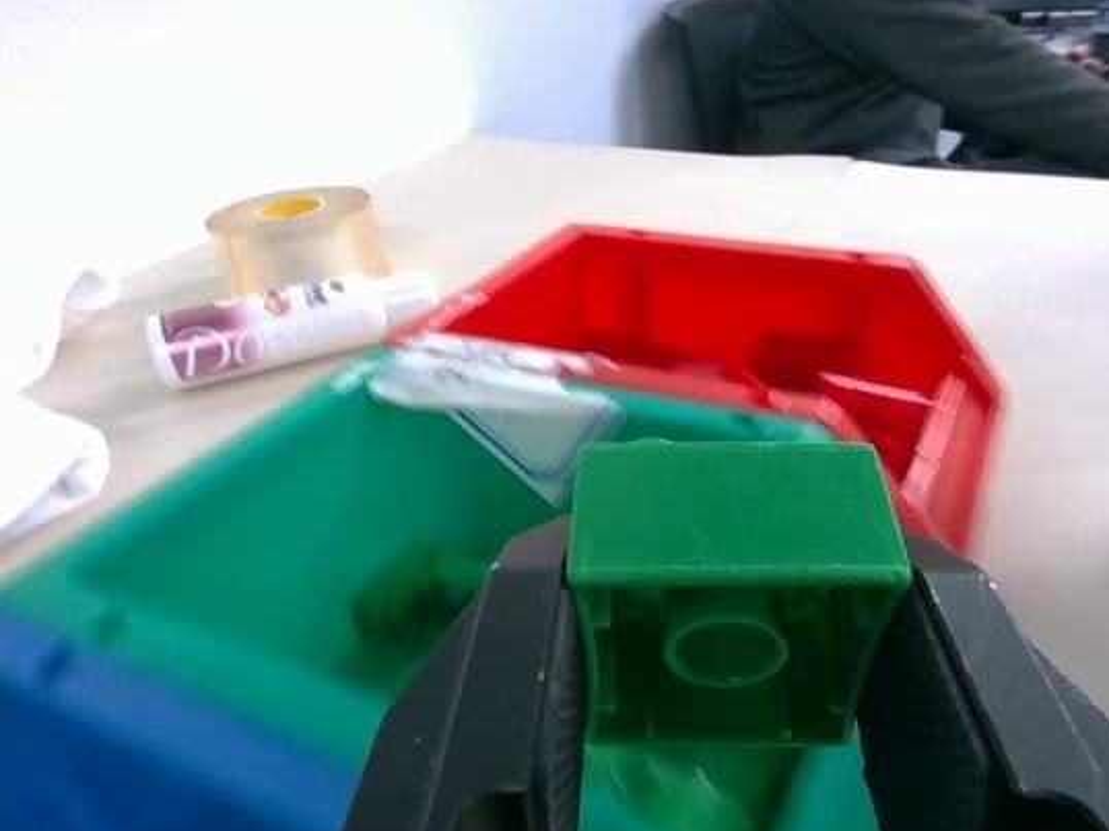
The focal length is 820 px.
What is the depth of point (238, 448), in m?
0.203
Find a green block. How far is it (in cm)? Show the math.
Pixel: (738, 572)
Edge pixels: (573, 591), (901, 594)
Size in pixels = sqrt((901 - 573)^2 + (594 - 591)^2) = 328 px
Physical size: about 3.1 cm
Depth = focal length * physical size / size in pixels = 820 * 3.1 / 328 = 7.8 cm
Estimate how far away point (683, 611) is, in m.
0.079
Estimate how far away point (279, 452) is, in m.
0.210
